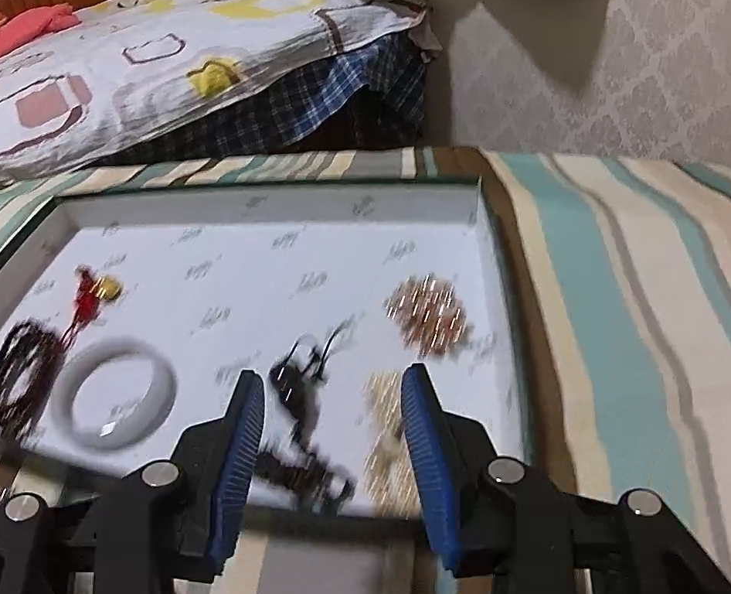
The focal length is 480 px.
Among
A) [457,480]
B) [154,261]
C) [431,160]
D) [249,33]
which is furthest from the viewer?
[249,33]

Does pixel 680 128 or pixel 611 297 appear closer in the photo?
pixel 611 297

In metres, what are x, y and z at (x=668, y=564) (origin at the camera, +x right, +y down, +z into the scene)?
(0.048, 0.042, 0.054)

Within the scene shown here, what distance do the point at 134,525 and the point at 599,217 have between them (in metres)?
0.317

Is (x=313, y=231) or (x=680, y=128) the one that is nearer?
(x=313, y=231)

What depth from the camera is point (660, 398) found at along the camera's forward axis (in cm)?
19.5

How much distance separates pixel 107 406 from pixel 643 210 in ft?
1.204

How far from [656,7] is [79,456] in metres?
0.827

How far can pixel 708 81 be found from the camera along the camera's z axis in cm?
51.1

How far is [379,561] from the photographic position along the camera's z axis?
157 millimetres

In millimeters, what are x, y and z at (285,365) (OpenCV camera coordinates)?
(-36, 31, 213)

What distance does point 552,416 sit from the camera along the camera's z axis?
196mm

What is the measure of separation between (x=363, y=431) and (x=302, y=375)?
0.039 metres

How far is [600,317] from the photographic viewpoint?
9.35 inches

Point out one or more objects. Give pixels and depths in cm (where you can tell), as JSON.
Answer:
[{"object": "black necklace", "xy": [302, 403]}, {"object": "dark bead bracelet", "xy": [18, 376]}, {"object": "shallow white box lid", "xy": [267, 233], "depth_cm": 31.1}, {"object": "white bangle", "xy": [120, 391]}]

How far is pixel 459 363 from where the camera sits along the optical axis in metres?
0.224

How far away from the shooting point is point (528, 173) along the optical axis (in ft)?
1.244

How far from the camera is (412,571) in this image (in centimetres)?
15.4
